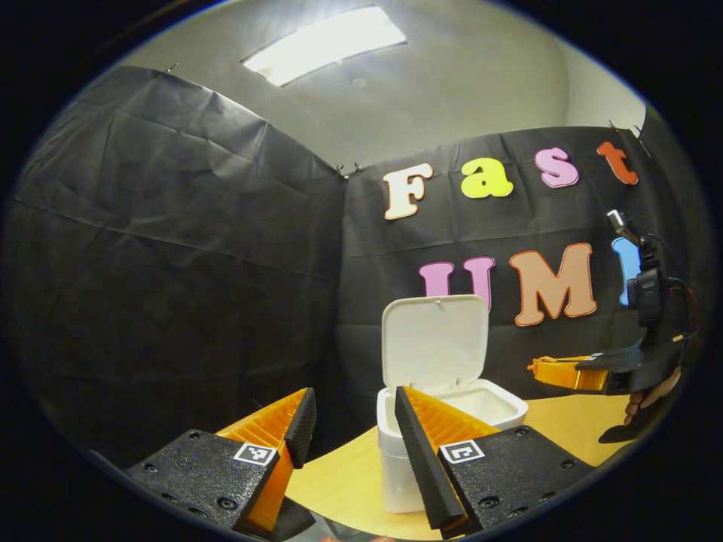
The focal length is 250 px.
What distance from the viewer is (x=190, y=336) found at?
1.441 feet

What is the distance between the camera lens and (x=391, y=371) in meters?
0.40

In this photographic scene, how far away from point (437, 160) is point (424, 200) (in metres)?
0.25

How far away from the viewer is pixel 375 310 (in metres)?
1.06

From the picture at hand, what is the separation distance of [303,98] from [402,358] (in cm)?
220.9

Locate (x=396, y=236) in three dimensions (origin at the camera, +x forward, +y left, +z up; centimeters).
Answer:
(110.0, -16.5, 18.3)

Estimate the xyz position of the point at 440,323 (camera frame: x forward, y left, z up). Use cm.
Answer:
(39.8, -14.1, -10.5)

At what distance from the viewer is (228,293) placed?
560 mm

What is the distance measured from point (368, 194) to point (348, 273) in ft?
1.58

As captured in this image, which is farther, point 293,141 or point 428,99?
point 428,99

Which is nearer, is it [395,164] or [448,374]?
[448,374]

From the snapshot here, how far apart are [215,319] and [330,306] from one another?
1.860 ft

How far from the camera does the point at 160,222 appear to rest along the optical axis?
387mm

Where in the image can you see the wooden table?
(341,482)

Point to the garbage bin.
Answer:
(400, 467)

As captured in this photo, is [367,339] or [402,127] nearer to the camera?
[367,339]

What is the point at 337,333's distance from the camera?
1086 millimetres

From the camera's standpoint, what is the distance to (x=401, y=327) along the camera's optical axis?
0.40 metres

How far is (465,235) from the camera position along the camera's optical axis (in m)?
0.91
